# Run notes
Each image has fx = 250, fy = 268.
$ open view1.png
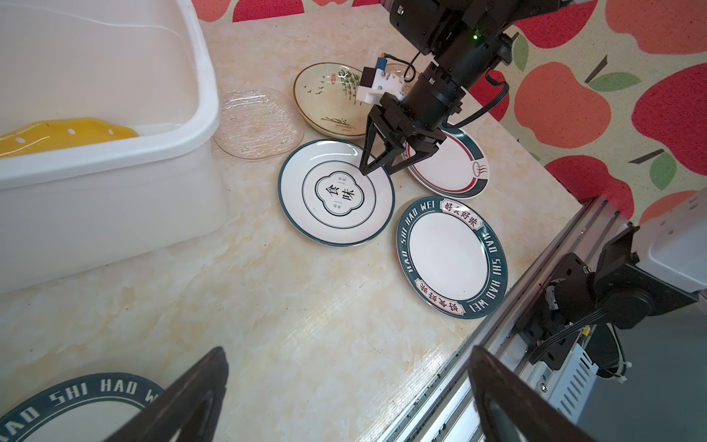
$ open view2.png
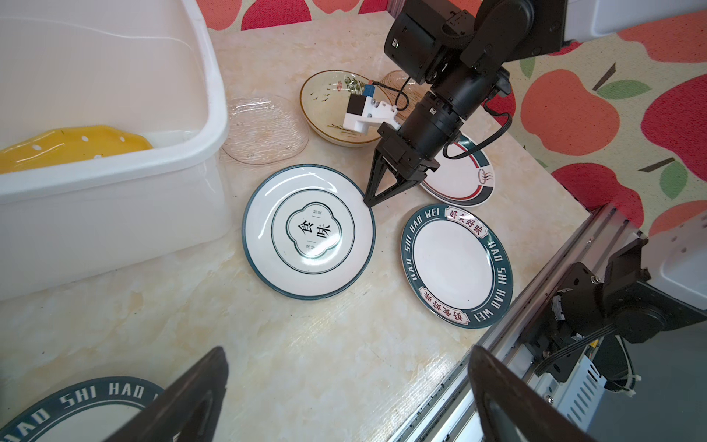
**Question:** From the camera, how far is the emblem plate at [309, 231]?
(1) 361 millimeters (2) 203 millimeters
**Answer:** 1

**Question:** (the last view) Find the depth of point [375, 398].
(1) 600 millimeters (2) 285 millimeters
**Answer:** 2

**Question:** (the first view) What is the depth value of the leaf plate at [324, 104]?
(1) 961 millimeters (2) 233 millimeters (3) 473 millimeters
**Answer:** 3

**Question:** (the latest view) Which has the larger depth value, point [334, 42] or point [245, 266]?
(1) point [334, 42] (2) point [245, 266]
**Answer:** 1

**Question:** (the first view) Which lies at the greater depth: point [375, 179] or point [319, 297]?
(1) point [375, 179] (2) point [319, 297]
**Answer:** 1

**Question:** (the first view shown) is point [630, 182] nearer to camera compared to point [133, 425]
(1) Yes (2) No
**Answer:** 2

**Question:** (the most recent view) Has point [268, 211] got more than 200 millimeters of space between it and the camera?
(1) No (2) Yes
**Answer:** 2

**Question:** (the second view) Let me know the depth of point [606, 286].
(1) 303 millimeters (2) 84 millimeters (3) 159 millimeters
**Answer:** 1

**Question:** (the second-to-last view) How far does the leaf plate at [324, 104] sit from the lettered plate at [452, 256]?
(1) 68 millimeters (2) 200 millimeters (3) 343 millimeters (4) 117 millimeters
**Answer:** 3

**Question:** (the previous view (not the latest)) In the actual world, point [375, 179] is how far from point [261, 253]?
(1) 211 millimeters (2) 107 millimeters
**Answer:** 1

